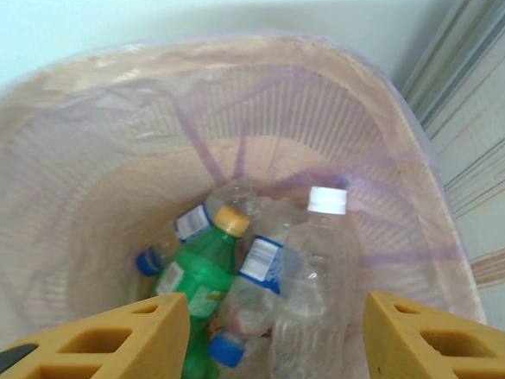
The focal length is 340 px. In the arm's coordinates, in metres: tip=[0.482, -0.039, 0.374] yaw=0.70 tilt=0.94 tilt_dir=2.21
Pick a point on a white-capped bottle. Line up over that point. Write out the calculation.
White-capped bottle: pixel (319, 255)
Spot straight below the gripper: (257, 342)
Gap right in the picture ≈ 0.049 m
Gap up in the picture ≈ 0.062 m
Picture right, in the arm's axes = (cos(yaw), sin(yaw)) = (cos(0.70), sin(0.70)) = (0.765, 0.644)
Picture up, in the arm's axes = (-sin(yaw), cos(yaw)) = (-0.644, 0.765)
Move = gap right × picture right + gap up × picture up = 0.049 × (0.765, 0.644) + 0.062 × (-0.644, 0.765) = (-0.002, 0.079) m
Goal = tip + move = (0.482, -0.039) + (-0.002, 0.079) = (0.480, 0.040) m
Length of the move = √((-0.002)² + 0.079²) = 0.079 m
Lined up before the move (within 0.02 m)? 0.079 ≥ 0.02, so no
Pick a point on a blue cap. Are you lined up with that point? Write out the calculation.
Blue cap: pixel (225, 351)
Spot straight below the gripper: (257, 342)
Gap right in the picture ≈ -0.027 m
Gap up in the picture ≈ -0.009 m
Picture right, in the arm's axes = (cos(yaw), sin(yaw)) = (cos(0.70), sin(0.70)) = (0.765, 0.644)
Picture up, in the arm's axes = (-sin(yaw), cos(yaw)) = (-0.644, 0.765)
Move = gap right × picture right + gap up × picture up = -0.027 × (0.765, 0.644) + (-0.009) × (-0.644, 0.765) = (-0.015, -0.024) m
Goal = tip + move = (0.482, -0.039) + (-0.015, -0.024) = (0.467, -0.063) m
Length of the move = √((-0.015)² + (-0.024)²) = 0.028 m
Lined up (within 0.02 m)? 0.028 ≥ 0.02, so no
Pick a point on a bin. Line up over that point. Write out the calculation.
Bin: pixel (119, 135)
Spot straight below the gripper: (257, 342)
Gap right in the picture ≈ -0.110 m
Gap up in the picture ≈ 0.135 m
Picture right, in the arm's axes = (cos(yaw), sin(yaw)) = (cos(0.70), sin(0.70)) = (0.765, 0.644)
Picture up, in the arm's axes = (-sin(yaw), cos(yaw)) = (-0.644, 0.765)
Move = gap right × picture right + gap up × picture up = -0.110 × (0.765, 0.644) + 0.135 × (-0.644, 0.765) = (-0.171, 0.032) m
Goal = tip + move = (0.482, -0.039) + (-0.171, 0.032) = (0.311, -0.007) m
Length of the move = √((-0.171)² + 0.032²) = 0.174 m
Lined up before the move (within 0.02 m)? 0.174 ≥ 0.02, so no
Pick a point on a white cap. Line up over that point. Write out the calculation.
White cap: pixel (329, 200)
Spot straight below the gripper: (257, 342)
Gap right in the picture ≈ 0.053 m
Gap up in the picture ≈ 0.100 m
Picture right, in the arm's axes = (cos(yaw), sin(yaw)) = (cos(0.70), sin(0.70)) = (0.765, 0.644)
Picture up, in the arm's axes = (-sin(yaw), cos(yaw)) = (-0.644, 0.765)
Move = gap right × picture right + gap up × picture up = 0.053 × (0.765, 0.644) + 0.100 × (-0.644, 0.765) = (-0.024, 0.111) m
Goal = tip + move = (0.482, -0.039) + (-0.024, 0.111) = (0.458, 0.072) m
Length of the move = √((-0.024)² + 0.111²) = 0.114 m
Lined up before the move (within 0.02 m)? 0.114 ≥ 0.02, so no
